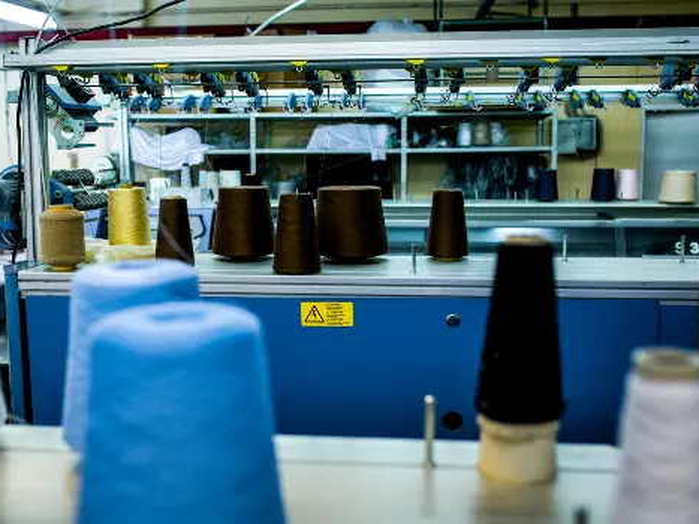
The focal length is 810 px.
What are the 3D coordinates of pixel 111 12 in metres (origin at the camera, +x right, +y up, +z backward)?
(-1.96, 2.05, -6.62)

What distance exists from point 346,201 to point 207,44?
1.95ft

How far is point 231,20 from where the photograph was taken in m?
6.52

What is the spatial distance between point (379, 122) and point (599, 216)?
5.68ft

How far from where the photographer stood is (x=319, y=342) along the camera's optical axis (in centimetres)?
206

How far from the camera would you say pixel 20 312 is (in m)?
2.11

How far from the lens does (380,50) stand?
218 cm

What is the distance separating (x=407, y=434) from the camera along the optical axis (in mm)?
2044

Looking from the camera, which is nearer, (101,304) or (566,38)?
(101,304)

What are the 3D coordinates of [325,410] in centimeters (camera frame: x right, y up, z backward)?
(-6, -38, -207)

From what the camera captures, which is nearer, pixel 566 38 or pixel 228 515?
pixel 228 515

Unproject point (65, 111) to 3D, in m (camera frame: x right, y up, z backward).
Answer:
(-0.89, 0.47, -2.52)

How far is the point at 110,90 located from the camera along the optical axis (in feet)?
8.98

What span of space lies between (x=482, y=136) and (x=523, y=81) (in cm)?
275

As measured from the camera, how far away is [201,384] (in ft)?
2.07

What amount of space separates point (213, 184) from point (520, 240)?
191 inches

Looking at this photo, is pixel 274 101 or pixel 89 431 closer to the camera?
pixel 89 431

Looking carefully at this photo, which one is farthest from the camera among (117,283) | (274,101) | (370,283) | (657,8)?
(657,8)

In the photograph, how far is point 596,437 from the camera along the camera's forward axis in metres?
2.04

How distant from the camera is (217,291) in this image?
6.77 ft

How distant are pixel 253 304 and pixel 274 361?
15 cm

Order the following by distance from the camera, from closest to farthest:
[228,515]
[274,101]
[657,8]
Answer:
[228,515], [274,101], [657,8]

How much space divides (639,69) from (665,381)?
19.5ft
